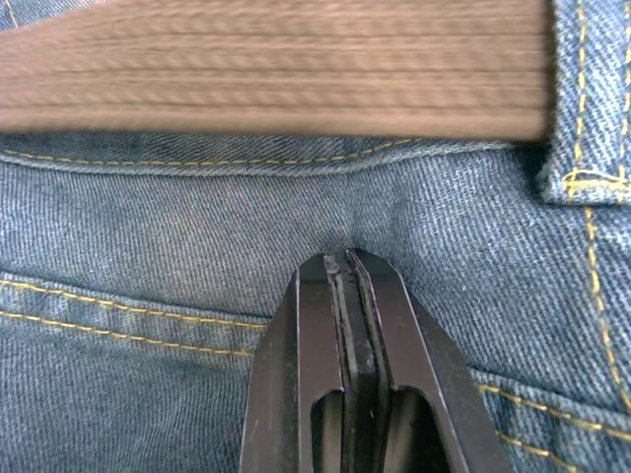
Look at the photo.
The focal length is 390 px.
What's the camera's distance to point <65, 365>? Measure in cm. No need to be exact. 10 cm.
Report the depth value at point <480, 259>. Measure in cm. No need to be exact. 8 cm.
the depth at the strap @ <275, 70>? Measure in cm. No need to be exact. 8 cm.
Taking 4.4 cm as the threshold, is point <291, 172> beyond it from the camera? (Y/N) Y.
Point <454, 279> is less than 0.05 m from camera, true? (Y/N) N.
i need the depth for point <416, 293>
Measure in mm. 86 mm.
